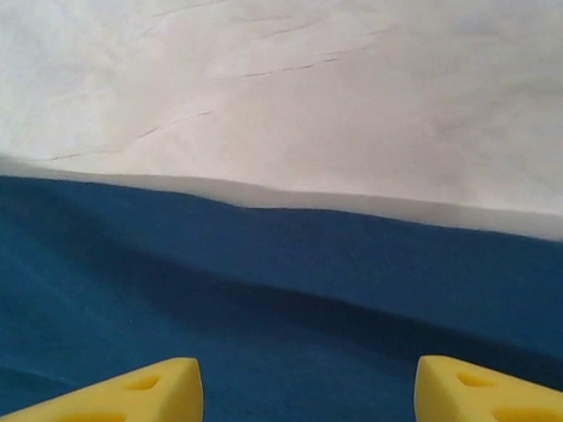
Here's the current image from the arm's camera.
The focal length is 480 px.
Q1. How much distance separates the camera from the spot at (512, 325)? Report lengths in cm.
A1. It's 14.3 centimetres away.

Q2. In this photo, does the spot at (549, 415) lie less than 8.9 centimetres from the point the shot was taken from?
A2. yep

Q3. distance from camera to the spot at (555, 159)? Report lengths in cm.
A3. Close to 14.3 centimetres.

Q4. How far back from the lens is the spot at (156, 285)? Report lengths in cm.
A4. About 17.6 centimetres.

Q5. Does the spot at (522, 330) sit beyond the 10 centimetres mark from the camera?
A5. yep

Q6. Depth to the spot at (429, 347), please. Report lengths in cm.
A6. 15.0 centimetres from the camera.

